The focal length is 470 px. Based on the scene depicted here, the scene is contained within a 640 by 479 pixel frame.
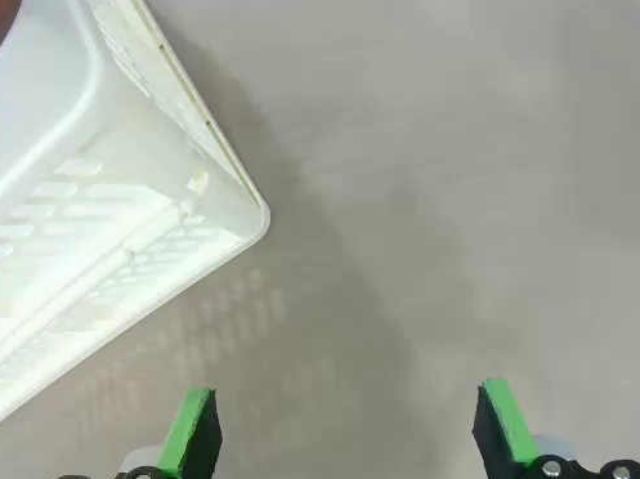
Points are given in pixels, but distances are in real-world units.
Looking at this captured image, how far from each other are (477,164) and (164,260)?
0.173m

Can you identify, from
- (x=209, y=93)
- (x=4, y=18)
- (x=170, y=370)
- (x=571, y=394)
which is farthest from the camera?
(x=209, y=93)

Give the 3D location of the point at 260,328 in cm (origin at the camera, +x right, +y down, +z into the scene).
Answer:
(-3.2, 4.9, 25.1)

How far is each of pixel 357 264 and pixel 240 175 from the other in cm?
8.2

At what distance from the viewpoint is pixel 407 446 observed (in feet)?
0.749

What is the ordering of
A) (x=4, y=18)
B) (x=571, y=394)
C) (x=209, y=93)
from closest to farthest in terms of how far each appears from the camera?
(x=4, y=18) < (x=571, y=394) < (x=209, y=93)

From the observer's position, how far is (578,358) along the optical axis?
0.221 metres

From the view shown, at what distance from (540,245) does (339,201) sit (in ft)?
0.371

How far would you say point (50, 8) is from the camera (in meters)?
0.081

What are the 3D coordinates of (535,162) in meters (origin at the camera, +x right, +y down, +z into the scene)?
(0.121, -0.044, 0.242)

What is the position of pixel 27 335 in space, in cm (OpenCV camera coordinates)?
(-12.9, 4.1, 17.5)

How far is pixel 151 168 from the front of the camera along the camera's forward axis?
0.142 metres

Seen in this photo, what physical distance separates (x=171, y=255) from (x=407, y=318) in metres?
0.124

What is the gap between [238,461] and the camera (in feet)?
0.790

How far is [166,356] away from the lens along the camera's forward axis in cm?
25.8

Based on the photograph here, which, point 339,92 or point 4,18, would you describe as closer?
point 4,18

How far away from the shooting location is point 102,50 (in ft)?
0.323

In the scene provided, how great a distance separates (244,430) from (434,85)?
22.6cm

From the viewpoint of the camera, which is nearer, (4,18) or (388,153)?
(4,18)

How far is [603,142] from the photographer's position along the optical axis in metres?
0.237

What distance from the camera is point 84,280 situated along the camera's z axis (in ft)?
0.563

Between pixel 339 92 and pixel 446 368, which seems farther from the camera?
pixel 339 92

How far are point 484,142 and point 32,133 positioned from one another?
8.86 inches
